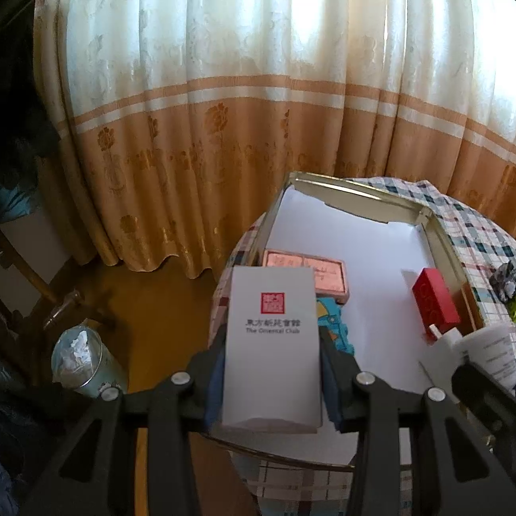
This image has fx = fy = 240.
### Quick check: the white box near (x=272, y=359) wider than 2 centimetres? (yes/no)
Yes.

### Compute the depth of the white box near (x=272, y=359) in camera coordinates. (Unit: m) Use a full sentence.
Seen from the camera, the white box near (x=272, y=359) lies at a depth of 0.095 metres.

